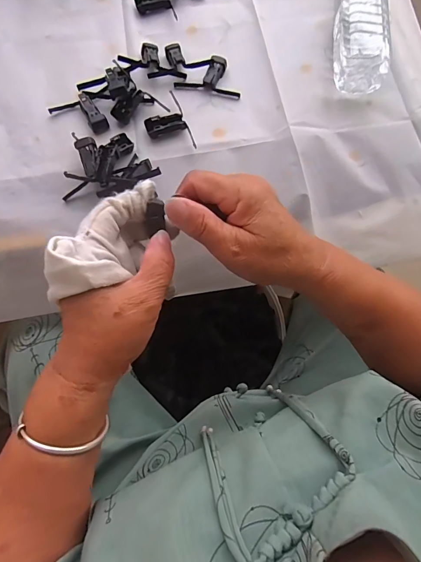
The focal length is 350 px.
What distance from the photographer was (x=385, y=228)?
0.384 meters

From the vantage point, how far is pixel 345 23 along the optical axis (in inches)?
16.31

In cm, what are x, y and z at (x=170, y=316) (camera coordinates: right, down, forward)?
(-5.7, 5.0, 51.0)

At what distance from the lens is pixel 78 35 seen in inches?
17.68

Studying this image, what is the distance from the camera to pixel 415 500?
0.186 meters

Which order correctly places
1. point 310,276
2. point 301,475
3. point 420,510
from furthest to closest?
point 310,276, point 301,475, point 420,510

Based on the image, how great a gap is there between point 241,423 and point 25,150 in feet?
1.261

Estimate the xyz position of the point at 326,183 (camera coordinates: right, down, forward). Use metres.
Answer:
(0.133, -0.113, 0.390)

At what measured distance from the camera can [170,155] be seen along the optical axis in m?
0.406

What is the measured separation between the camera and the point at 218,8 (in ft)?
1.546

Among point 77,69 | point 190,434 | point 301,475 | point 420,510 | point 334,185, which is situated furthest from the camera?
point 77,69

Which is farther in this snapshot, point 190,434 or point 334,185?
point 334,185

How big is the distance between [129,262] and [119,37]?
37.5 centimetres

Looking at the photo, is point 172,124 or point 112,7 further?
point 112,7

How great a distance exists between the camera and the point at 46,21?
45.3 cm

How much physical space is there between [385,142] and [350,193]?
3.33 inches

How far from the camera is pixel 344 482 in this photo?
0.648 feet

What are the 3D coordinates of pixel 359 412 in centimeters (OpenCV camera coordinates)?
(10.3, 9.0, 24.0)

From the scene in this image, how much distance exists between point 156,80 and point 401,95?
0.315 metres

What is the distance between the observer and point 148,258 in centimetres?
23.5

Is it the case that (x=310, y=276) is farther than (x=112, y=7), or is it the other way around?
(x=112, y=7)

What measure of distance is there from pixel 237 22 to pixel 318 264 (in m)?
0.406

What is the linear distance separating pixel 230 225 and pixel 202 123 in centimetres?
24.3
